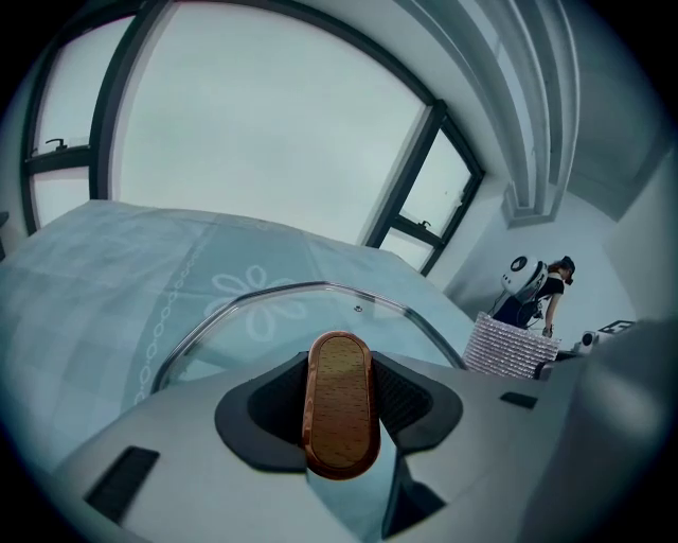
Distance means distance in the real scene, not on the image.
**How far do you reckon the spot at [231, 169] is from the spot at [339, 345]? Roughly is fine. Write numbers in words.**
ninety-one centimetres

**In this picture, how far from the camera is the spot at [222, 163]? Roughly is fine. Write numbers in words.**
fifty-seven centimetres

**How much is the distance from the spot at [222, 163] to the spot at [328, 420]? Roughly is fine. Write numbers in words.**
ninety-five centimetres

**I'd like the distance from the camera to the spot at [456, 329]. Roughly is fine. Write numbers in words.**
thirty-nine centimetres

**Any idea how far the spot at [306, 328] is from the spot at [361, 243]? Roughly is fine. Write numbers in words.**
one hundred one centimetres

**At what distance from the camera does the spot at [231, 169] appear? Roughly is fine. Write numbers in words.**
sixty-one centimetres

